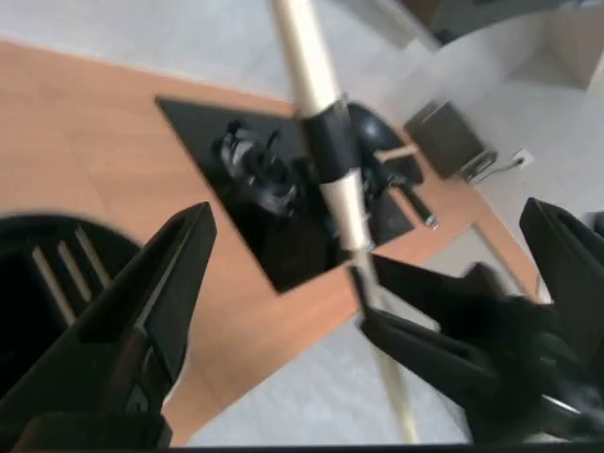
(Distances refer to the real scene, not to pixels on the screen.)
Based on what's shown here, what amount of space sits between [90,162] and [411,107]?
1.40 metres

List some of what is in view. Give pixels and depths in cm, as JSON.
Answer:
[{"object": "black gas hob", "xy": [208, 125], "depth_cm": 79.3}, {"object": "ringed burner", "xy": [257, 176], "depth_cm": 79.8}]

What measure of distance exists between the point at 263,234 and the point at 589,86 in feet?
5.72

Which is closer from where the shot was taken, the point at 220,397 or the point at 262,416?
the point at 220,397

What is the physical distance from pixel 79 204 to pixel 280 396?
1248mm

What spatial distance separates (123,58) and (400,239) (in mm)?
749

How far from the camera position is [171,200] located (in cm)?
61.0

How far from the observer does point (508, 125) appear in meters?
1.95

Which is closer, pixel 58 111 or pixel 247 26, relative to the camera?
pixel 58 111

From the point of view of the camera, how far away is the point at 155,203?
0.59 metres

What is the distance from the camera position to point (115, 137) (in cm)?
60.8

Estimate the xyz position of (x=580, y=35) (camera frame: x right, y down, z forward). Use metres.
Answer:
(0.977, -0.676, 1.353)

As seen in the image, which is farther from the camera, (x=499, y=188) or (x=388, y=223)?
(x=499, y=188)

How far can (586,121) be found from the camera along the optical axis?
1774 millimetres

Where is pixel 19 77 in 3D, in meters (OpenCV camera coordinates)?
(-0.357, -0.190, 0.552)

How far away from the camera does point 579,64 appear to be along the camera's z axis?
1588mm

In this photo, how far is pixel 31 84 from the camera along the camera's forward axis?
55.8 centimetres

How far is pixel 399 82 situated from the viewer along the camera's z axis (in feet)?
4.57
